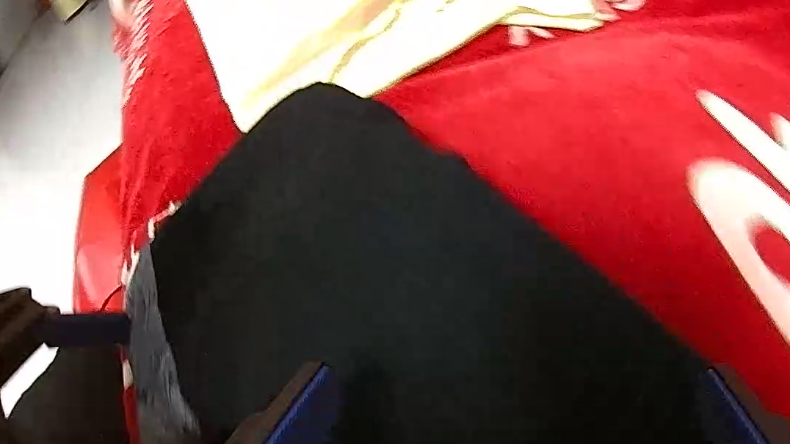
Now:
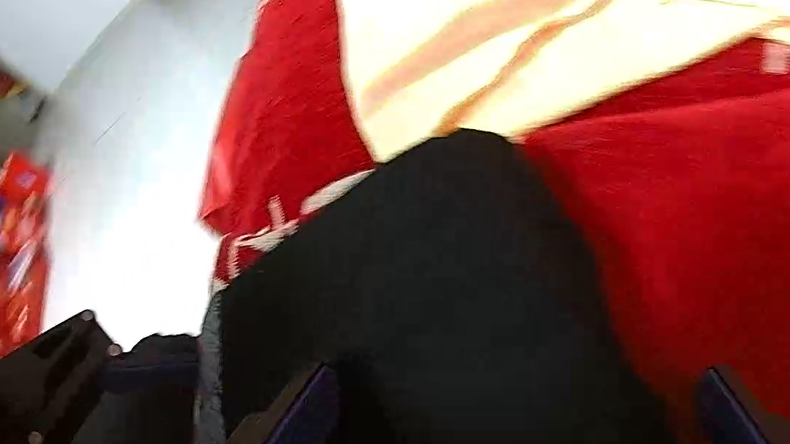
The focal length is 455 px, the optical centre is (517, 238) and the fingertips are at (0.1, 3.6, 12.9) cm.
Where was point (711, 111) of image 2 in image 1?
[472, 68]
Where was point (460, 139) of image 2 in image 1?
[315, 87]
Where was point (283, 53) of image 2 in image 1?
[163, 104]
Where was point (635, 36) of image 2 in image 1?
[416, 38]
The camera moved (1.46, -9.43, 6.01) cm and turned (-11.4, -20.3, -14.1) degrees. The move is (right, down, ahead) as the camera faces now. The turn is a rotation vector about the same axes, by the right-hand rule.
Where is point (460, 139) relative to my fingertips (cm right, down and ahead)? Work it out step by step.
In image 1: (315, 87)
Lens distortion: too large to triangulate
Estimated depth ≈ 12.9 cm
Right of the camera = (x − centre x) × depth / focal length = (460 − 517) × 12.9 / 455 = -1.6 cm
Down from the camera = (y − centre y) × depth / focal length = (139 − 238) × 12.9 / 455 = -2.8 cm
Offset = (right, down, depth) − fingertips = (-1.6, -2.8, 12.9) − (0.1, 3.6, 12.9) = (-1.7, -6.4, 0.0) cm
If I closed now, would that point be between the fingertips? no
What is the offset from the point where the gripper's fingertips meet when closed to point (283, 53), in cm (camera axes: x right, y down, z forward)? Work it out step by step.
In image 1: (163, 104)
Lens distortion: too large to triangulate
Estimated depth ≈ 24.0 cm
Right of the camera ≈ -14.6 cm
Down from the camera ≈ -11.6 cm
Offset = (right, down, depth) − fingertips = (-14.6, -11.6, 24.0) − (0.1, 3.6, 12.9) = (-14.7, -15.2, 11.1) cm
If I closed now, would that point be between the fingertips? no
